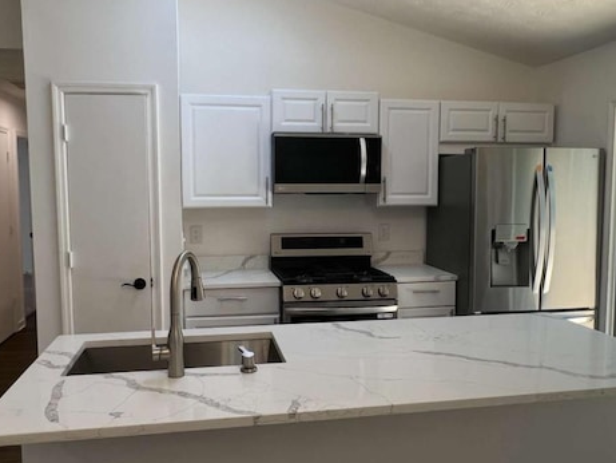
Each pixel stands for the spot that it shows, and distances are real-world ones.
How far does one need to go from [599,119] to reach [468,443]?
2676mm

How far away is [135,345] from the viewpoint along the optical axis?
1.90 m

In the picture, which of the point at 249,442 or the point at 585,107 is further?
the point at 585,107

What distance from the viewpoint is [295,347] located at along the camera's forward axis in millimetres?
1822

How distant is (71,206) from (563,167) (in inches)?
118

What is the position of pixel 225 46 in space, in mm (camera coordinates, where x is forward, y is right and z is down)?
(3663, -584, -1303)

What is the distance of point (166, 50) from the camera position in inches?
115

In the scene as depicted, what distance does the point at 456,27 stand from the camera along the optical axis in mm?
3660

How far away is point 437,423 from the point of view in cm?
164

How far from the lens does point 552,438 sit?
5.63 ft

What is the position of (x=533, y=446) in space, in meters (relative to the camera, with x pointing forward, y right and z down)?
(1.70, 0.74, 0.70)

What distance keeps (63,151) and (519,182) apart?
2.70m

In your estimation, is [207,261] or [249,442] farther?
[207,261]

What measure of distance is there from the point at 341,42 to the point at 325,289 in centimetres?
186

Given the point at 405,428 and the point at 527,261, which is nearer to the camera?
the point at 405,428

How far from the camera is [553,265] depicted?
3.34 m

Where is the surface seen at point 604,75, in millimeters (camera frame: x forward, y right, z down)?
(3388, 1927, -1011)

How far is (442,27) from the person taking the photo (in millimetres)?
3728

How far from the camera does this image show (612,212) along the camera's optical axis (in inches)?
133

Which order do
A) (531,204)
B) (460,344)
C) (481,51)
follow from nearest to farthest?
(460,344)
(531,204)
(481,51)

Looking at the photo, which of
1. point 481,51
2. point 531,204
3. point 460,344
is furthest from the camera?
point 481,51

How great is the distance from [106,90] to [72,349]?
161 centimetres

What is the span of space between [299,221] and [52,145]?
1727mm
